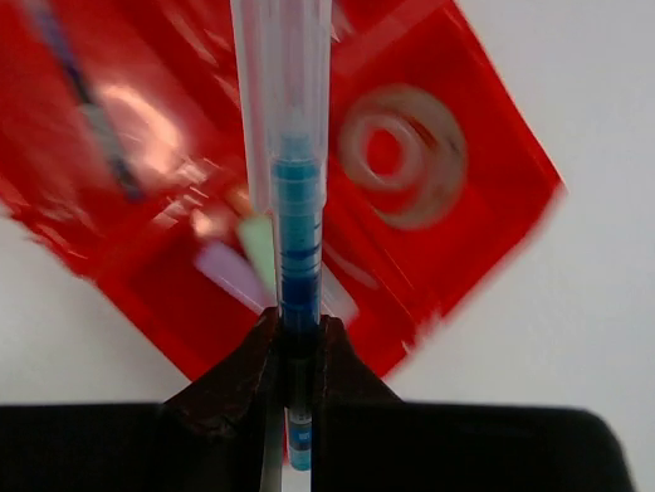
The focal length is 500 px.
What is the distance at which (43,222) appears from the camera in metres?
0.224

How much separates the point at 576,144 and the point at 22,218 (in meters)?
0.397

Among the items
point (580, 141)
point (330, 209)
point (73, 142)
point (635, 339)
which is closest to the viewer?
point (330, 209)

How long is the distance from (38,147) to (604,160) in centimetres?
42.3

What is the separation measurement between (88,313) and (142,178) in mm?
89

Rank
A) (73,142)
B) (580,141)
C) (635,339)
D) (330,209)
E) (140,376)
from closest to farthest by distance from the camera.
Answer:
(330,209) < (73,142) < (140,376) < (580,141) < (635,339)

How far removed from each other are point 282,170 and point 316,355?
0.045 metres

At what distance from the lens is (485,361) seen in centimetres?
39.6

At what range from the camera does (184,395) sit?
0.272 feet

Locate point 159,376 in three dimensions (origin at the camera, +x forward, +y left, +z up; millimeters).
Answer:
(313, 109, -84)

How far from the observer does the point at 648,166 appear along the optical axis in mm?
437

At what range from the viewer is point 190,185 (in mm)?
237

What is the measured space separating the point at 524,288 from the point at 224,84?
0.289m

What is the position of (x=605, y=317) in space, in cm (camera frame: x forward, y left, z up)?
(43.4, -24.7, -6.4)

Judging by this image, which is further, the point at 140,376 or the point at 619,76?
the point at 619,76

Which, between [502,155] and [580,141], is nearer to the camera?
[502,155]

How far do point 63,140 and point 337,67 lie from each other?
0.534 feet

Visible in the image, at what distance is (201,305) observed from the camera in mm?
314

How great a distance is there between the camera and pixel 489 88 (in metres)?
0.288

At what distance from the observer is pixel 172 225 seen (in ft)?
0.773

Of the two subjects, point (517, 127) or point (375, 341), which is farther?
point (375, 341)

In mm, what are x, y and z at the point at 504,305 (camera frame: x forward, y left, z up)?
(398, -143, -48)

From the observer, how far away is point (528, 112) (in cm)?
39.1
